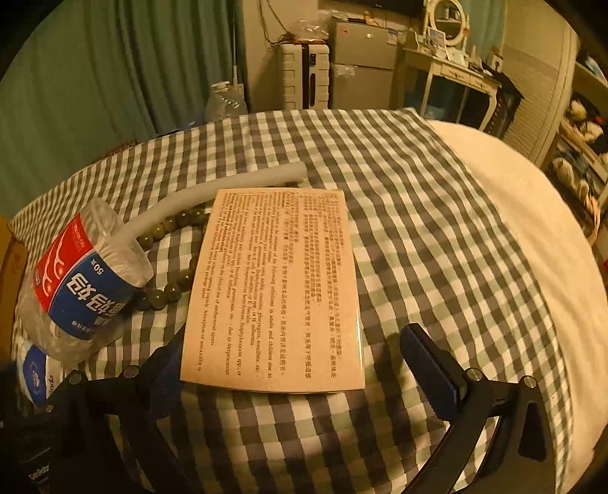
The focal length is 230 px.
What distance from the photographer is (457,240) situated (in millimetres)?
148

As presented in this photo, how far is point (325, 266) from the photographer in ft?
0.37

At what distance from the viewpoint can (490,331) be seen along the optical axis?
11.1 cm

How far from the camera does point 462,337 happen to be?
112mm

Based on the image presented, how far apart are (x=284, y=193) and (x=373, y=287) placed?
76mm

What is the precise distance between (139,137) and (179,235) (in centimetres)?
192.8

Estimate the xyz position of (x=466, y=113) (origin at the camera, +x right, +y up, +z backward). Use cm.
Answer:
(149.0, 130.0, -146.1)

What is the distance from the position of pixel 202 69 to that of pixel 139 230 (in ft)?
5.89

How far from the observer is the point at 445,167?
0.19 metres

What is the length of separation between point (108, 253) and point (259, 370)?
3.42 inches

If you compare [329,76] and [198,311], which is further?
[329,76]

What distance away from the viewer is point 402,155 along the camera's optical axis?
19.8 cm

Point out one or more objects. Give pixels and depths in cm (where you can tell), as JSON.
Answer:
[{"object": "printed box", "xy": [274, 293], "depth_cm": 10.5}, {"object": "white foam tube", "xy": [213, 190]}]

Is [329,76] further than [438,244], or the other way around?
[329,76]

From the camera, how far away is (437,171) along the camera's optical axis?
0.609 feet

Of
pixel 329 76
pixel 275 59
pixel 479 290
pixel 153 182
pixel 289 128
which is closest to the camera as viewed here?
pixel 479 290

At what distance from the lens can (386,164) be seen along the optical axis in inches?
7.53

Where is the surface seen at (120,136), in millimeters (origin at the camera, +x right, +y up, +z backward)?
(-1308, 846, -1135)
